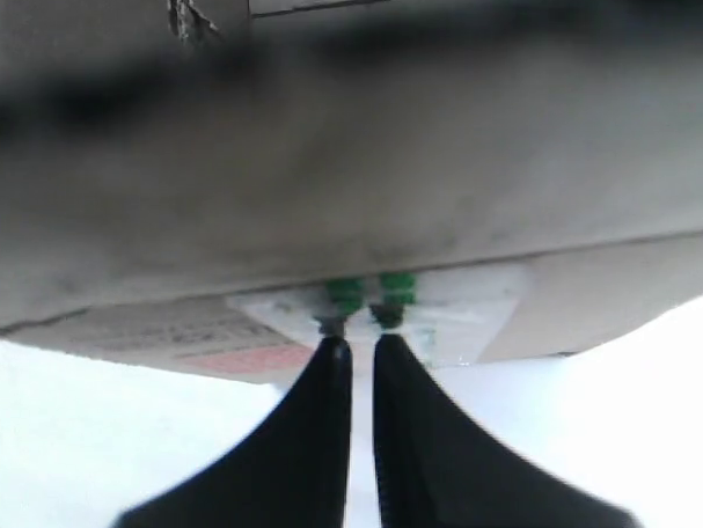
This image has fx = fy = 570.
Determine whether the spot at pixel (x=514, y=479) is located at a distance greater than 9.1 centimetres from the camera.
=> nope
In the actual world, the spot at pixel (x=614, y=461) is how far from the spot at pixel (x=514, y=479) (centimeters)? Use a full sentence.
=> The Euclidean distance from the spot at pixel (x=614, y=461) to the spot at pixel (x=514, y=479) measures 20.4 centimetres.
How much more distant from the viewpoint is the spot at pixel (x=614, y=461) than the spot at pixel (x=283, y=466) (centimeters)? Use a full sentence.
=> The range offset of the spot at pixel (x=614, y=461) beyond the spot at pixel (x=283, y=466) is 17.2 centimetres.
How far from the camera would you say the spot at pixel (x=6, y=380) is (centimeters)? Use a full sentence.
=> The depth of the spot at pixel (x=6, y=380) is 27.4 centimetres.
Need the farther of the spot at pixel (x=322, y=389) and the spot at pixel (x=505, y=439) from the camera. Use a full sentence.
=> Of the spot at pixel (x=322, y=389) and the spot at pixel (x=505, y=439), the more remote from the camera is the spot at pixel (x=505, y=439).
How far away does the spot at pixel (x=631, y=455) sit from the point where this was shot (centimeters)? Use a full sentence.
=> The range from the camera to the spot at pixel (x=631, y=455) is 24.0 centimetres.
